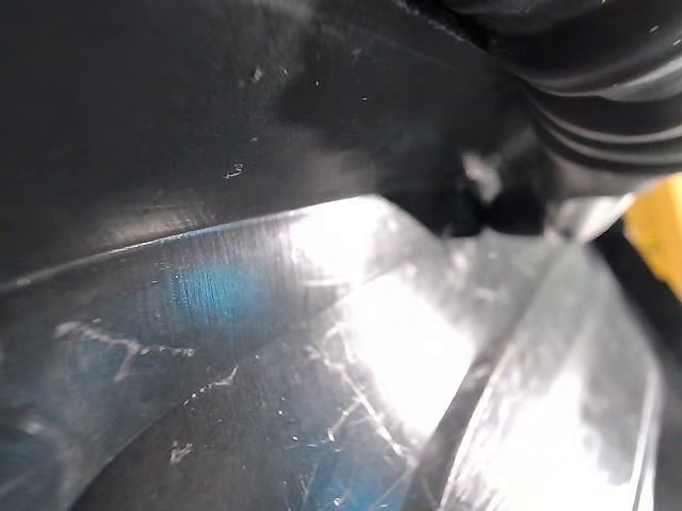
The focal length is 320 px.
Q: How far do you reckon the spot at (110, 438) is from the spot at (67, 213)?
a) 5.0 cm
b) 1.4 cm
c) 2.6 cm
d) 9.6 cm
A: a
Q: Find the depth of the spot at (161, 177).
a) 12.2 cm
b) 7.5 cm
A: b
Q: Depth of the spot at (153, 393) from the viewer?
a) 14.6 cm
b) 7.9 cm
A: b
